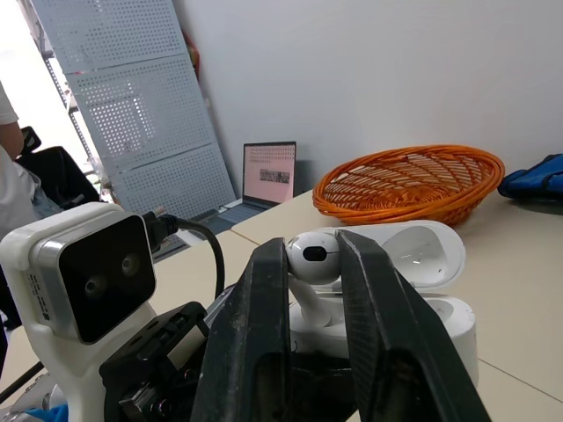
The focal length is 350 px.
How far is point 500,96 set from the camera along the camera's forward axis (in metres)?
0.536

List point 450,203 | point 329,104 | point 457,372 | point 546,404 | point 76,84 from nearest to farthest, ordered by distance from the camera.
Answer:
point 457,372
point 546,404
point 450,203
point 329,104
point 76,84

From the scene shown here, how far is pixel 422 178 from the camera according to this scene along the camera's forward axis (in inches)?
23.98

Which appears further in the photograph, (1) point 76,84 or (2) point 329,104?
(1) point 76,84

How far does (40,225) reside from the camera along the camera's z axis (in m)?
0.125

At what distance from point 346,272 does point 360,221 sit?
0.372 m

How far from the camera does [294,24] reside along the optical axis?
834 mm

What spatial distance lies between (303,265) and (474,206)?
1.437 ft

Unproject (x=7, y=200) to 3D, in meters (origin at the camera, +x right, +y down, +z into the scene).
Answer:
(-0.743, -0.035, 0.913)

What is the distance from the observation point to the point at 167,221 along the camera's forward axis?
0.545ft

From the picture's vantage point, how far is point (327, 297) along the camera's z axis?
4.06 inches

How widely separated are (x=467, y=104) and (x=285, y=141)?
57.1cm

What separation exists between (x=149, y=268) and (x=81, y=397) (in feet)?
0.169

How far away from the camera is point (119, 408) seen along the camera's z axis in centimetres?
12.4

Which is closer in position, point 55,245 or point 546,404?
point 55,245

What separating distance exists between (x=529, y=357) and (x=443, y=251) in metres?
0.249

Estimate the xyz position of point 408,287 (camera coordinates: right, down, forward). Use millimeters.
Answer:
(25, 15, 69)

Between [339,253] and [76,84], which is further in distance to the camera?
[76,84]

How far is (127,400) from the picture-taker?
12.0 cm

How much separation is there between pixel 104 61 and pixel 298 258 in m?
1.382

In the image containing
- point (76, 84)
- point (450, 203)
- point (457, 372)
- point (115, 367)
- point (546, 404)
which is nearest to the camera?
point (457, 372)

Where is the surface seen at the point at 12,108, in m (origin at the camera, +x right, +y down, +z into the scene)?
(-0.754, -0.293, 0.945)

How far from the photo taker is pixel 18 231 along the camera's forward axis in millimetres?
124
